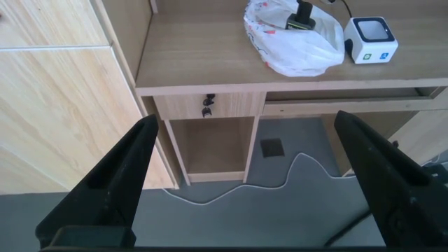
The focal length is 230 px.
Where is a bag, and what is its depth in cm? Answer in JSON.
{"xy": [294, 38], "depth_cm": 52.2}
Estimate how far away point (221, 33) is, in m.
0.667
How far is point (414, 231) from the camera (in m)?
0.077
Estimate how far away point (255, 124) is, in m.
0.742
